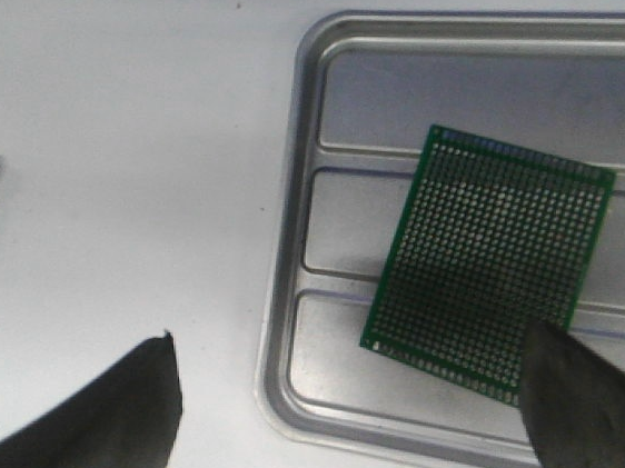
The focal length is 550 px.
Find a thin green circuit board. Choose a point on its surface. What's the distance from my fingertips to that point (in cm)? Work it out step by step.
Where the fingertips would meet: at (353, 372), depth ≈ 11.7 cm
Thin green circuit board: at (502, 220), depth ≈ 18.1 cm
Ahead = object depth - fingertip depth = 18.1 - 11.7 = 6.4 cm
Right of the fingertips ≈ 5.1 cm
Down from the fingertips ≈ -3.2 cm
Straight-line distance = √(ahead² + right² + down²) = √(6.4² + 5.1² + (-3.2)²) = 8.8 cm
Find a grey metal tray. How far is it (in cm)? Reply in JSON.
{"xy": [598, 90], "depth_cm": 18.0}
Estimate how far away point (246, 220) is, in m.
0.205
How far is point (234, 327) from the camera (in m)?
0.201
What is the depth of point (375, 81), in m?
0.197
